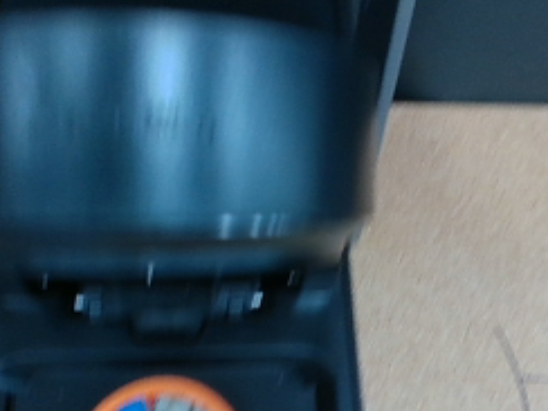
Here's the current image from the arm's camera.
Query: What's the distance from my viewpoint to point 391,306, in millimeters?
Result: 508
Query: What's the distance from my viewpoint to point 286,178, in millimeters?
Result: 123
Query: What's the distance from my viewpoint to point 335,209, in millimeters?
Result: 132
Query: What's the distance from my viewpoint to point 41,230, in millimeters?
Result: 115
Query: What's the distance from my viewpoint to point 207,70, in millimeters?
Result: 114
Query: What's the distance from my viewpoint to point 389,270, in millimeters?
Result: 522
